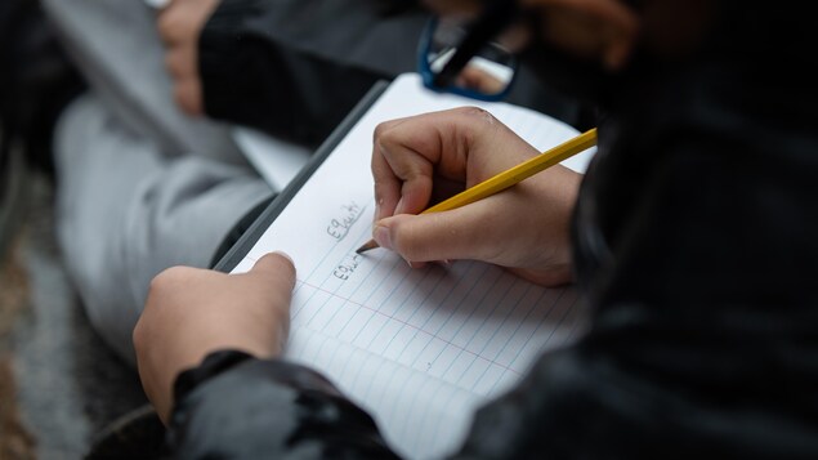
The physical width of the yellow pencil seen at x=510, y=177 comes out to 0.3 in.
The estimated distance from the black clipboard seen at x=298, y=181 to the yellow pencil seen at x=510, y=177 is 5.0 in.
